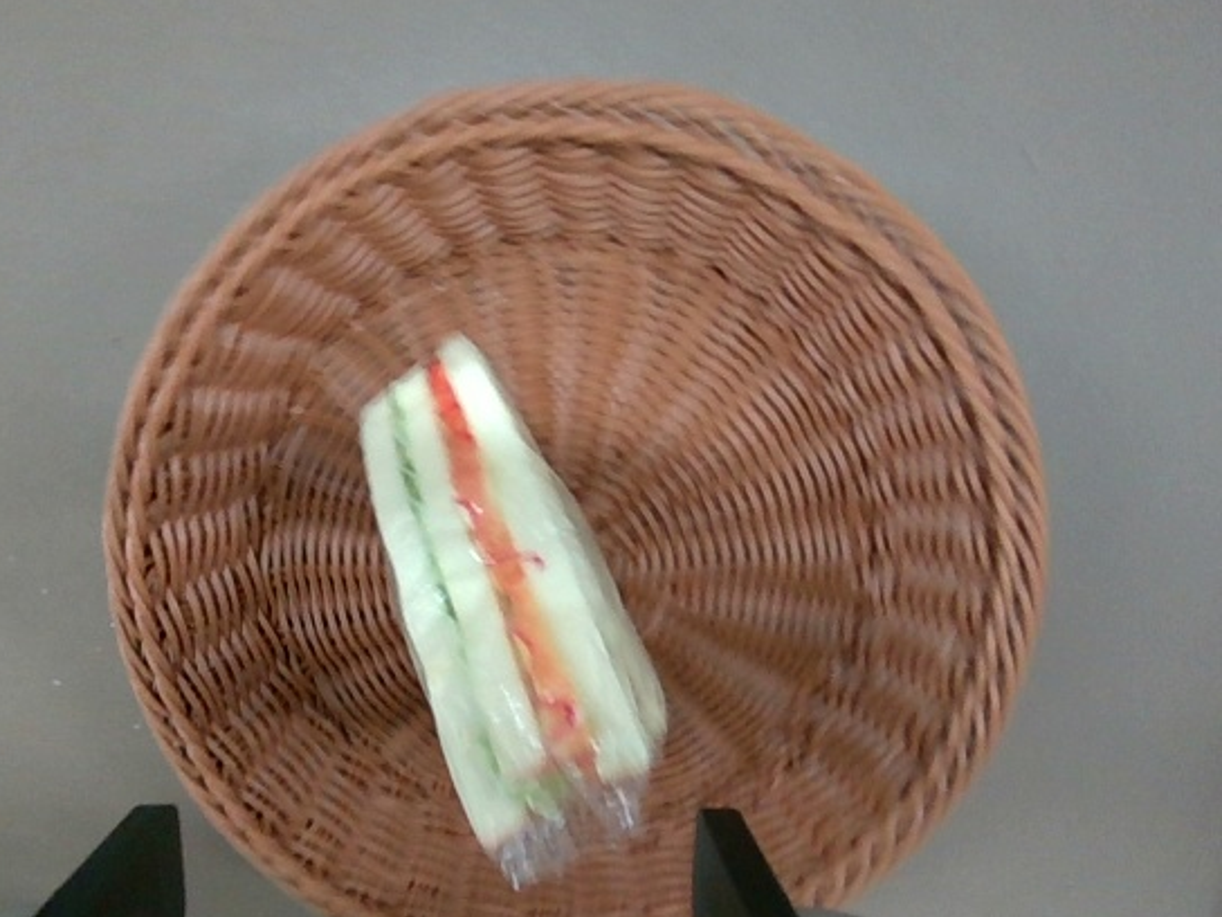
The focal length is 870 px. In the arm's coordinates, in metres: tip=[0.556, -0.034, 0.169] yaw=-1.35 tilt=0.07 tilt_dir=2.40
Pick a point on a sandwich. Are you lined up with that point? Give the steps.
Sandwich: at (504, 610)
Going straight down, the gripper lands at: (472, 704)
Offset right in the picture ≈ 0.008 m
Offset up in the picture ≈ 0.020 m
Picture right, in the arm's axes = (cos(yaw), sin(yaw)) = (cos(-1.35), sin(-1.35)) = (0.219, -0.976)
Picture up, in the arm's axes = (-sin(yaw), cos(yaw)) = (0.976, 0.219)
Move = offset right × picture right + offset up × picture up = 0.008 × (0.219, -0.976) + 0.020 × (0.976, 0.219) = (0.021, -0.003) m
New position = tip + move = (0.556, -0.034) + (0.021, -0.003) = (0.577, -0.037) m
Distance to move = √(0.021² + (-0.003)²) = 0.021 m
Lined up (within 0.02 m)? 0.021 ≥ 0.02, so no
